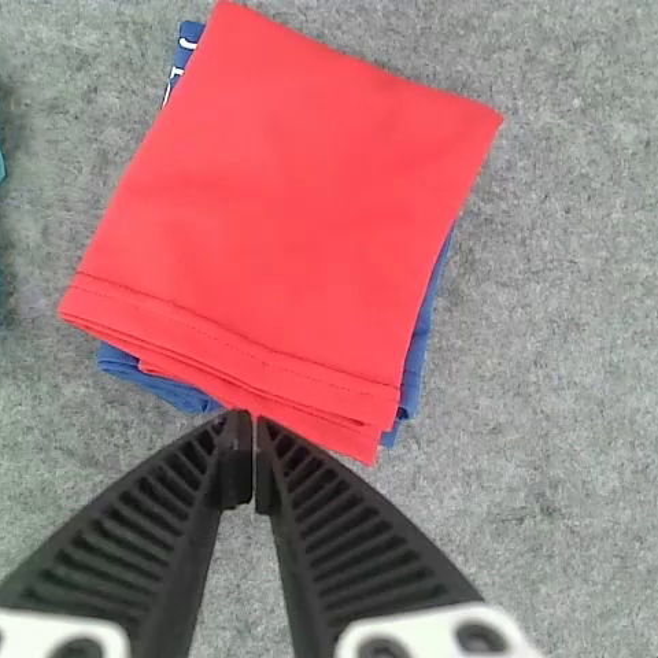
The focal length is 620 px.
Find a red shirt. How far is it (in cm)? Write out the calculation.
Pixel: (285, 233)
Endpoints: (219, 404), (359, 61)
Size in pixels = √((359 − 219)² + (404 − 61)²) = 370 px
True size ≈ 15.9 cm
Distance = focal length × true size ÷ size in pixels = 620 × 15.9 ÷ 370 = 26.6 cm
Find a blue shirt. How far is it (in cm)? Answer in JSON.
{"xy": [155, 381], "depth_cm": 26.3}
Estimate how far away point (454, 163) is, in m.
0.266
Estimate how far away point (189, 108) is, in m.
0.258
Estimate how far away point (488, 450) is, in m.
0.327
